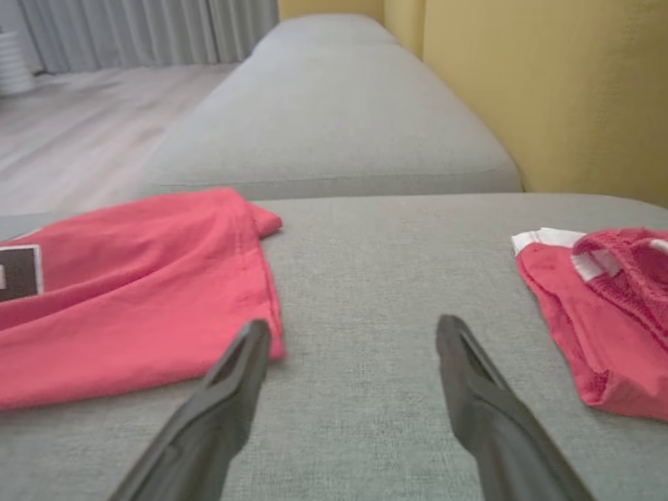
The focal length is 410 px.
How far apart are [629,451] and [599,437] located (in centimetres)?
1.2

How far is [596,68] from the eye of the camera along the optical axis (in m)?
0.46

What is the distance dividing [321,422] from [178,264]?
0.15 metres

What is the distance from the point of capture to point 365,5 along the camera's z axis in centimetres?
243.2

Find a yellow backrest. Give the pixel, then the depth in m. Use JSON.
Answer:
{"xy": [607, 70], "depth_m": 0.451}

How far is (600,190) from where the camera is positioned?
500mm

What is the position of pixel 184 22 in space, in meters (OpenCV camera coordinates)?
(-1.123, -1.716, 3.324)

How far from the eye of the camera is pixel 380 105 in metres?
0.71

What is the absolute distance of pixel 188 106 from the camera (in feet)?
7.58

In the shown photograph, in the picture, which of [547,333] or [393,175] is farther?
[393,175]

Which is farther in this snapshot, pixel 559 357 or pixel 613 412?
pixel 559 357

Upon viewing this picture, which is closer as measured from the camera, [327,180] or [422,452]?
[422,452]

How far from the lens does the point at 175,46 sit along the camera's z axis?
3.41m

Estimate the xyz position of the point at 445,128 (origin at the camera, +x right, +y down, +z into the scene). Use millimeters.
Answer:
(166, -179, 629)

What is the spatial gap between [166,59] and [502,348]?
3.86 m

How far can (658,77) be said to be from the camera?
428 millimetres

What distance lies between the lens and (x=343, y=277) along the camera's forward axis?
0.27 metres

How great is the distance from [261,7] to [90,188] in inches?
96.45
